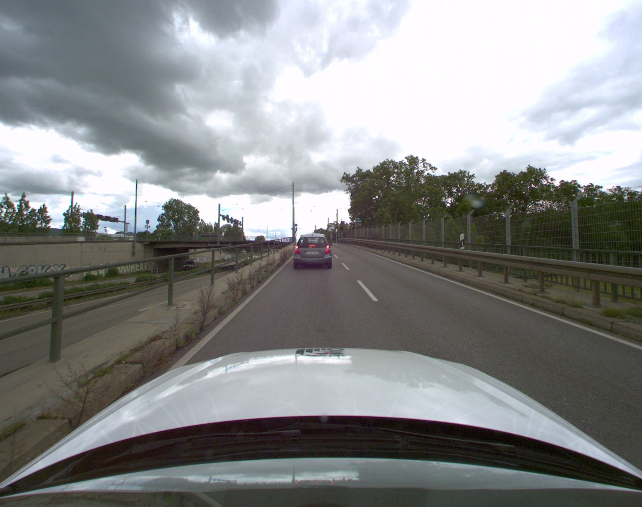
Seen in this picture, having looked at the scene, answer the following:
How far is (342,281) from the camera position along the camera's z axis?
9.96 m

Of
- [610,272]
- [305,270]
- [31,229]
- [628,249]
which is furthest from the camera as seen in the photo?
[31,229]

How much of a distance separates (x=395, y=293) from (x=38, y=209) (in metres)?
64.3

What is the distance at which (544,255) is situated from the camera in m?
7.92

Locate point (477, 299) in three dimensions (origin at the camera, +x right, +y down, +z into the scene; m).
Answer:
(3.70, 1.06, 7.14)

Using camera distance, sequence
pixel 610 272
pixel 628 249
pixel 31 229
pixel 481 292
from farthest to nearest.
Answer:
pixel 31 229 > pixel 481 292 > pixel 628 249 > pixel 610 272

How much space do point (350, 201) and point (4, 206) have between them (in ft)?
172

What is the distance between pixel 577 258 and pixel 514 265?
4.15ft

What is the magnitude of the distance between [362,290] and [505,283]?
3.90 m

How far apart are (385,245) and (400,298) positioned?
1514 cm

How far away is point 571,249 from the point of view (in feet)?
22.8

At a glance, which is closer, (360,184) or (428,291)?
(428,291)

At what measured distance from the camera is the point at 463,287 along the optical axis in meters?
8.64

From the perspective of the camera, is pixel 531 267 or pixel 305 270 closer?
pixel 531 267

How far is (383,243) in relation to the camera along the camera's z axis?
76.4 feet

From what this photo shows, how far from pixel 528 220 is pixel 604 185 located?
78801 millimetres

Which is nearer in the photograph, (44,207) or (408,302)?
(408,302)

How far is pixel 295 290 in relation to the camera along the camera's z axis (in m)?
8.48

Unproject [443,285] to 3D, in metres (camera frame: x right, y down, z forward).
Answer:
(3.67, 0.94, 9.00)

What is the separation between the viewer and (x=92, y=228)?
59.4 metres

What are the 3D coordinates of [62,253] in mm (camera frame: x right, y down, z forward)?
(-35262, -72, 40005)

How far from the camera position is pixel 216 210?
61.4 m

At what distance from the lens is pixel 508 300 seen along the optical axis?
278 inches
